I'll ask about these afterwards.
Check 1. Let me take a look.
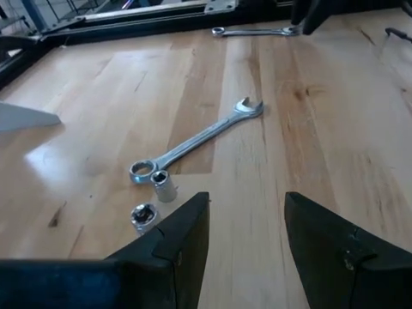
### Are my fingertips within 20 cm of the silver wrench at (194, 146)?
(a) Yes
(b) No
a

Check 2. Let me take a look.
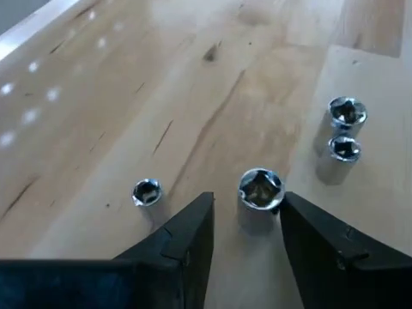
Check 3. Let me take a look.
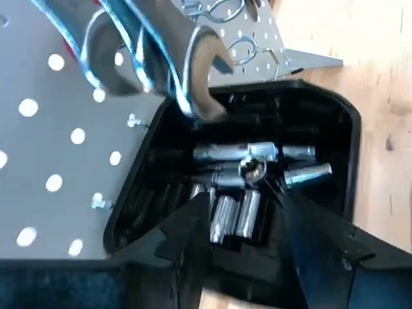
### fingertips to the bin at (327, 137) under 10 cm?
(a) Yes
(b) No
a

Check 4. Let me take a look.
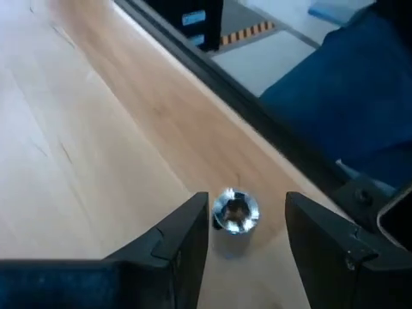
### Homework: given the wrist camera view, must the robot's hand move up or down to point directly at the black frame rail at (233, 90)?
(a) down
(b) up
b

